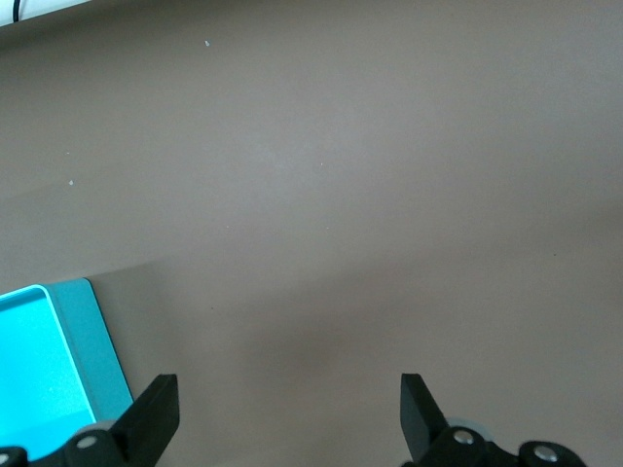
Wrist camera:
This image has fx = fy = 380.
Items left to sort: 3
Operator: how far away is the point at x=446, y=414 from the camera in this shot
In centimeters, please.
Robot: 58.8 centimetres
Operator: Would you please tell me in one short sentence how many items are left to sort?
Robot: There are 3 items left to sort.
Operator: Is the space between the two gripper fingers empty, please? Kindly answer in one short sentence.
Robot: Yes, there is nothing held between the fingers.
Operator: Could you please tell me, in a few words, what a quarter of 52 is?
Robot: It is 13.
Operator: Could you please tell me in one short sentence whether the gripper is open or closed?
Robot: The gripper is open.
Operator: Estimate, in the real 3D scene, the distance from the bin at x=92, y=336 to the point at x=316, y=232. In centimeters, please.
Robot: 34.8 centimetres
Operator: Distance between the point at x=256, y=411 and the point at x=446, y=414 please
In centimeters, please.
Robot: 29.7 centimetres
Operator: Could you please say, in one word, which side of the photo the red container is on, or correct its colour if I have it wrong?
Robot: Blue
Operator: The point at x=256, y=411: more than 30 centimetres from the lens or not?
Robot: Yes
